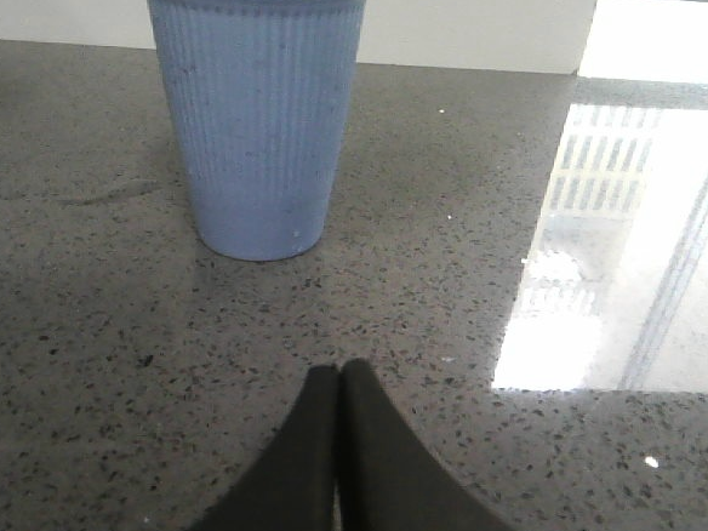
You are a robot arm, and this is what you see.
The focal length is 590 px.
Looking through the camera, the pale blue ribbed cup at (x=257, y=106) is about 20 centimeters away.
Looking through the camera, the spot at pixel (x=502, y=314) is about 23 centimeters away.
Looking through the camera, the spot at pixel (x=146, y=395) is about 19 centimeters away.
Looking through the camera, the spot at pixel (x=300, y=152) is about 22 centimeters away.
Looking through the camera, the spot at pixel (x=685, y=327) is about 24 centimeters away.
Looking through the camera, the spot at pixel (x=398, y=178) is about 33 centimeters away.
